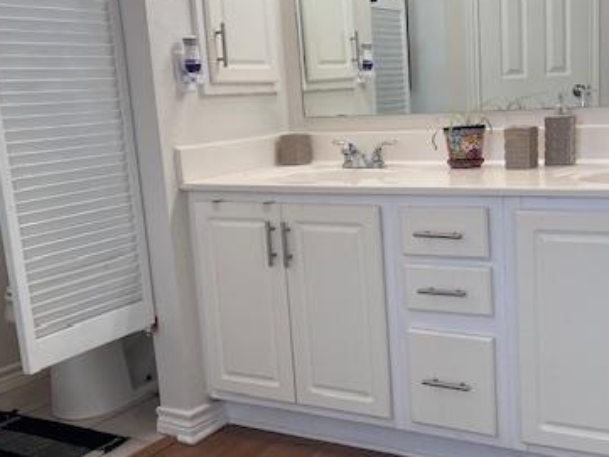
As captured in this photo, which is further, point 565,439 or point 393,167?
point 393,167

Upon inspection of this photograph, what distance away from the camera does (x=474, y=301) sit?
2.17 meters

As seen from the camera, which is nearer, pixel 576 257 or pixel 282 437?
pixel 576 257

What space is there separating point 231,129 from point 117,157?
41 cm

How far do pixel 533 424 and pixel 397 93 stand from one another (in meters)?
1.20

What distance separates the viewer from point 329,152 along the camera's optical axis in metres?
2.99

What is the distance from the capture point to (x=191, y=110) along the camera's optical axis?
268cm

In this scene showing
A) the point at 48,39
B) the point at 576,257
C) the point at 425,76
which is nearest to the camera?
the point at 576,257

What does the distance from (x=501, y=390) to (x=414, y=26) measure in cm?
124

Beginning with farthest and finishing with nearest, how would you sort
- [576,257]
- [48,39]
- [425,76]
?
[425,76], [48,39], [576,257]

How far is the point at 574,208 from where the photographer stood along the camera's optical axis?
1.97 meters

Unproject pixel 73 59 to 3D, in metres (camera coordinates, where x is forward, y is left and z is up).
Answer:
(2.43, 0.62, 0.45)

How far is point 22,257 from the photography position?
2299 millimetres

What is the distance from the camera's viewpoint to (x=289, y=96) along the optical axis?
10.0ft

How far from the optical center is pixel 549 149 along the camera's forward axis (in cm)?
245

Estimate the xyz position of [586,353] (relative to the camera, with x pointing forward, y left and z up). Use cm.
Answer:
(202, -67, -30)

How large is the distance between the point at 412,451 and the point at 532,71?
1.17 meters

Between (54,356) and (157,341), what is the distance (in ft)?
1.31

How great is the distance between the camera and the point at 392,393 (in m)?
2.38

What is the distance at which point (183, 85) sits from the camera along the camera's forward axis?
264 cm

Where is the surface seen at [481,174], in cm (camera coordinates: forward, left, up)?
(239, -49, 15)

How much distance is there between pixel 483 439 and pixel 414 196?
66 cm
